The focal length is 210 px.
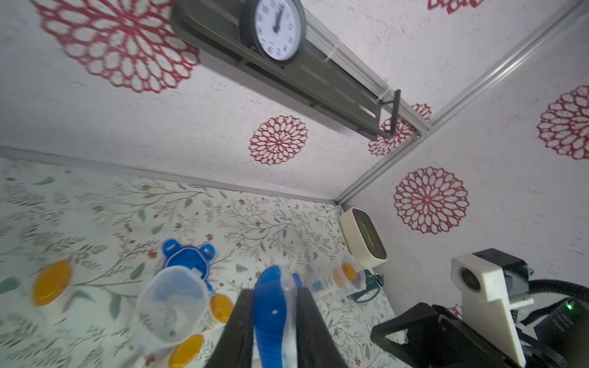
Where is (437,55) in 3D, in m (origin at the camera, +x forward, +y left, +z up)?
(0.484, -0.372, 0.278)

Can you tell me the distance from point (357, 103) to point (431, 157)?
18.16 inches

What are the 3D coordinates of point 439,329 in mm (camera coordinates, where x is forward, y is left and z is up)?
(213, -166, -143)

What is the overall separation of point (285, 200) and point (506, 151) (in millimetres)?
635

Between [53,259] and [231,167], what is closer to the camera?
[53,259]

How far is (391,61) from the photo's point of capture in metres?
0.461

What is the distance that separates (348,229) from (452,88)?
0.515m

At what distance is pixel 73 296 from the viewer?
0.984 feet

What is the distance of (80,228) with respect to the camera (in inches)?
13.71

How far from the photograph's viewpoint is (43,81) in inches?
12.17

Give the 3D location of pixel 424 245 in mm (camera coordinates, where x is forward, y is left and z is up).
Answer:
(691, -484, -201)

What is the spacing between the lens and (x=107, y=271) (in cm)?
33.5

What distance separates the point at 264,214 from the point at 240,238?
0.115 metres

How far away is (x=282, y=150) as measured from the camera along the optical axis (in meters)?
0.582

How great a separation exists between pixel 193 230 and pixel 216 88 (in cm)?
28.2

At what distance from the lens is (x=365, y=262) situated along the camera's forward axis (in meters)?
0.705

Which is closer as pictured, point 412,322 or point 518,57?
point 412,322

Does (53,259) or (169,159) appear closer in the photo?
(53,259)

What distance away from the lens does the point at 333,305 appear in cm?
55.6

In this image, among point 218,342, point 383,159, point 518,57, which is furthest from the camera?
point 383,159

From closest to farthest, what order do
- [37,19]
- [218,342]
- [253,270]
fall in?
1. [218,342]
2. [37,19]
3. [253,270]

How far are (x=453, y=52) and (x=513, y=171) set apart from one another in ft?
1.124

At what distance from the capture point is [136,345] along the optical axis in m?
0.307
